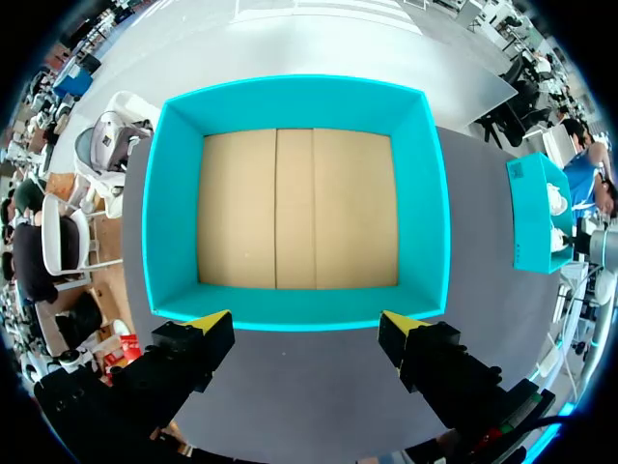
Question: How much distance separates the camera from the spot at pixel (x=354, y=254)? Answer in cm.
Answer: 33.2

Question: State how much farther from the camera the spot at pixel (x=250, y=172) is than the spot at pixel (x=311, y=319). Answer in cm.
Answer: 11.6

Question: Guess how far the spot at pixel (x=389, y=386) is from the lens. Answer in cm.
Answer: 34.0

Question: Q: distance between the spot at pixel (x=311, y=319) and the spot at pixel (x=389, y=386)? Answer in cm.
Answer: 32.8

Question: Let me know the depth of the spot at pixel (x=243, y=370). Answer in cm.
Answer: 33.6

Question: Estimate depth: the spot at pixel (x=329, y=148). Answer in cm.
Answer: 33.0

